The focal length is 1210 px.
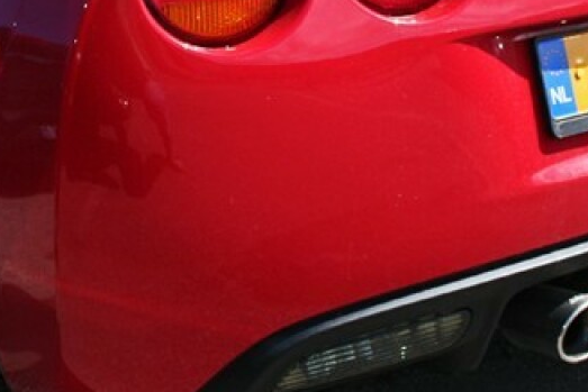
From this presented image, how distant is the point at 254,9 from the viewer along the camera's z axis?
169 centimetres

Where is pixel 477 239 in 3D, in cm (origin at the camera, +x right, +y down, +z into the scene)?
(28, 7, 184)

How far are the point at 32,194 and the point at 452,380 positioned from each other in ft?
4.17

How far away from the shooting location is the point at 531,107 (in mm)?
1875

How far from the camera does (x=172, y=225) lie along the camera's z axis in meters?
1.65

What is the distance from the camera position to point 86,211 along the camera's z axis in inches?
64.8

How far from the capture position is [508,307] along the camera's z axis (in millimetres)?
2021

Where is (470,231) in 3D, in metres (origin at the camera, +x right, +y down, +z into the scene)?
(0.27, 0.05, 1.83)

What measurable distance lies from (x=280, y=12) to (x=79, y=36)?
0.96ft

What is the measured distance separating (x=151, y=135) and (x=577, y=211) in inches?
28.7

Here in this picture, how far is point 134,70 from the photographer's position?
160 centimetres

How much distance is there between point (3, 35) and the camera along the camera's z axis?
5.72 feet

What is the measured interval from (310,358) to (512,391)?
36.4 inches

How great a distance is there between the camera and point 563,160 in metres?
1.91

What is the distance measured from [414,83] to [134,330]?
534mm

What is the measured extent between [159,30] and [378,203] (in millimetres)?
403

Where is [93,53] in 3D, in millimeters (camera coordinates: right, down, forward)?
(-266, -190, 1599)

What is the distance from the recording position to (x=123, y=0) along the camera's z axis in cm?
160
